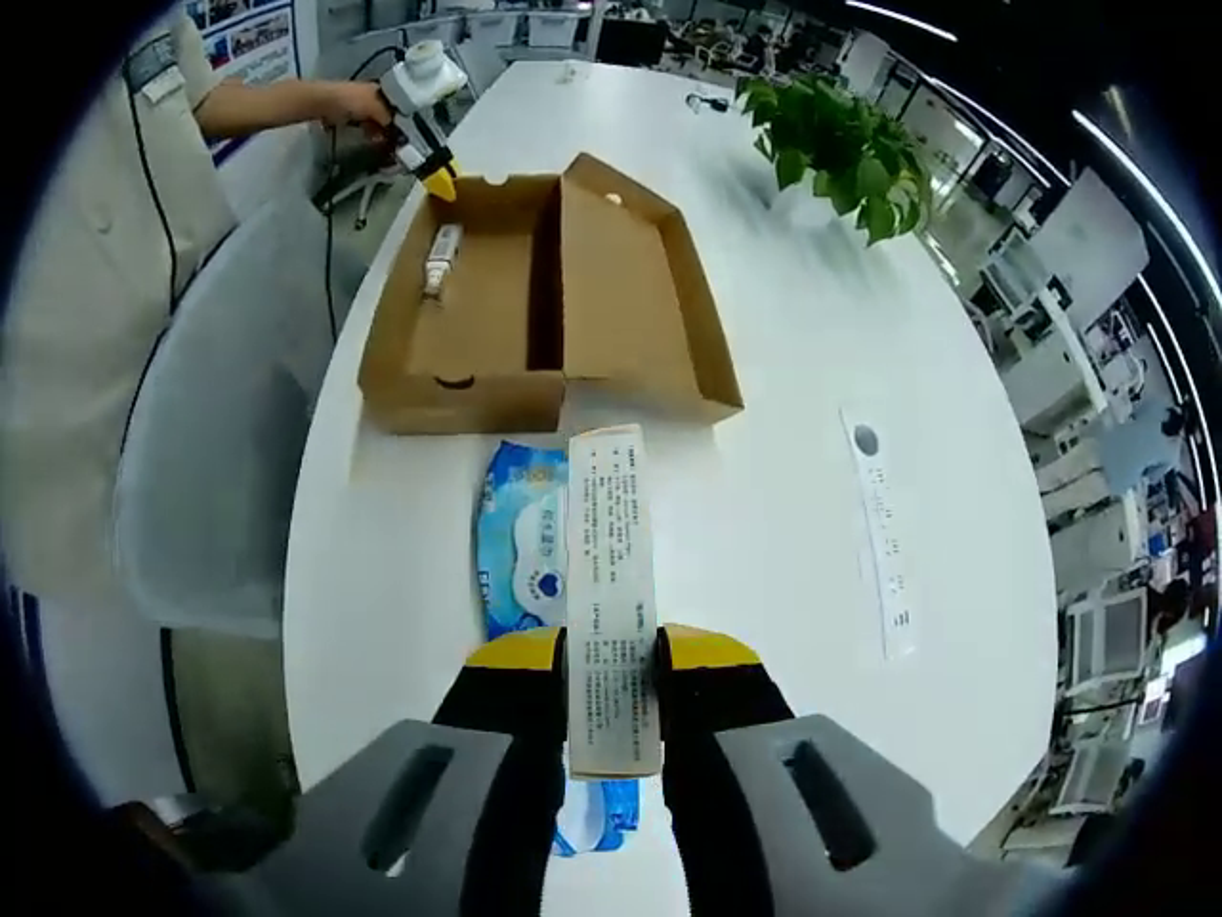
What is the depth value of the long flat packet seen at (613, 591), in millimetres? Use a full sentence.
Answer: In this image, the depth of the long flat packet seen at (613, 591) is roughly 115 mm.
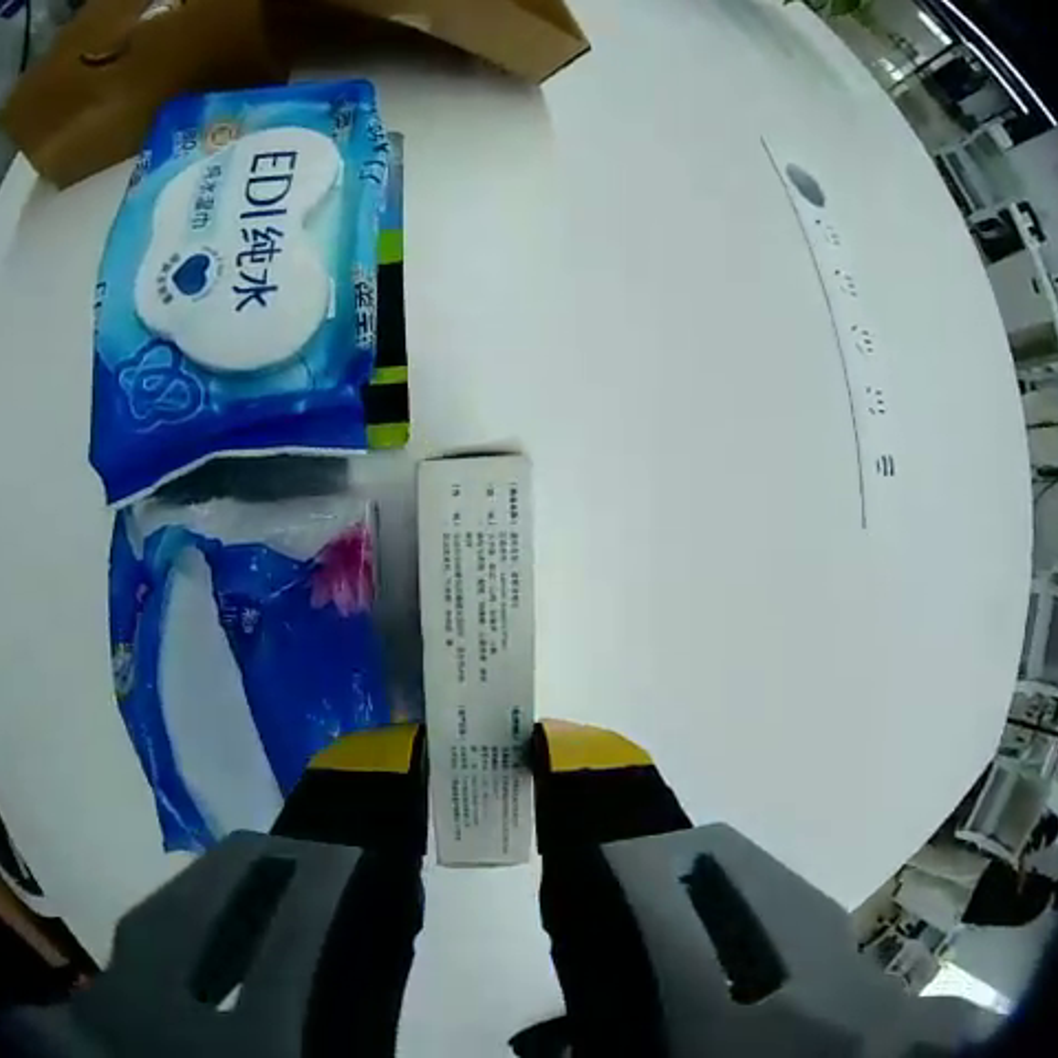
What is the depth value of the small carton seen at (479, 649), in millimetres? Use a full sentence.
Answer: In this image, the depth of the small carton seen at (479, 649) is roughly 108 mm.
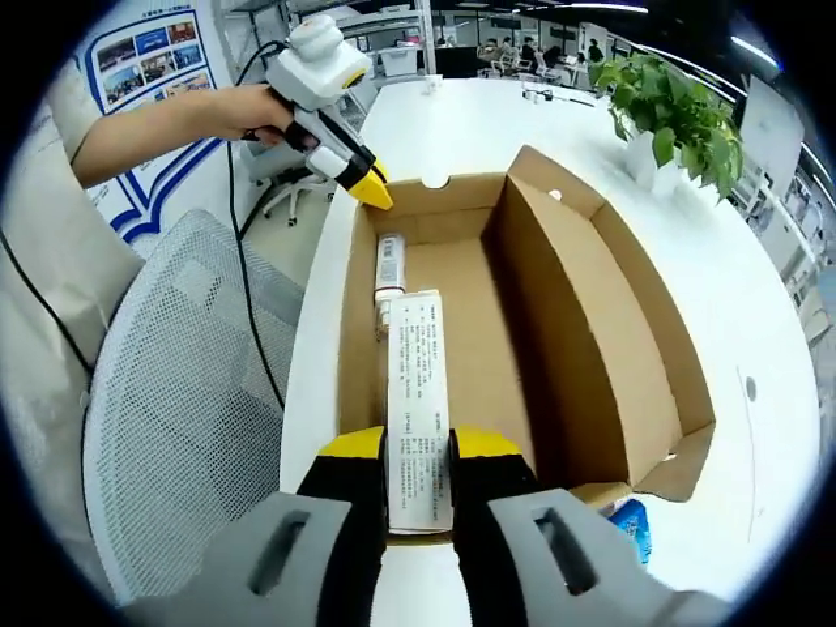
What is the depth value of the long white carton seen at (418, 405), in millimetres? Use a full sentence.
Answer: In this image, the depth of the long white carton seen at (418, 405) is roughly 115 mm.
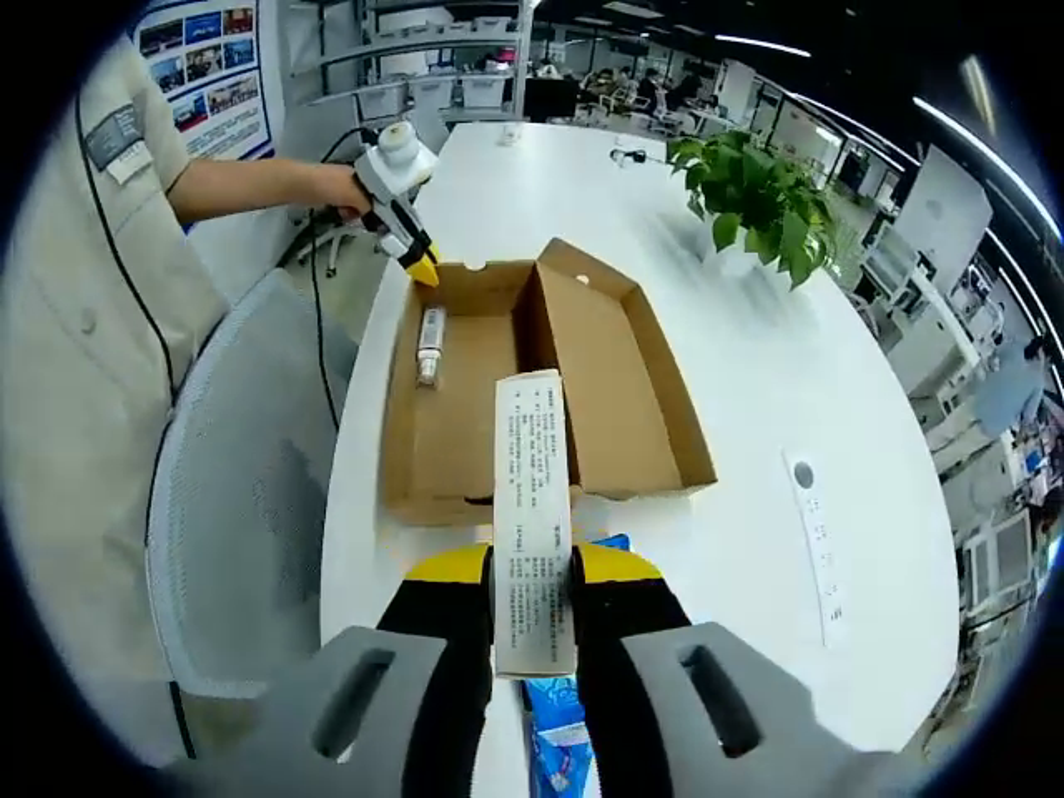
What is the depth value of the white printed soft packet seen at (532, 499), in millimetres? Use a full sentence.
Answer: In this image, the depth of the white printed soft packet seen at (532, 499) is roughly 119 mm.
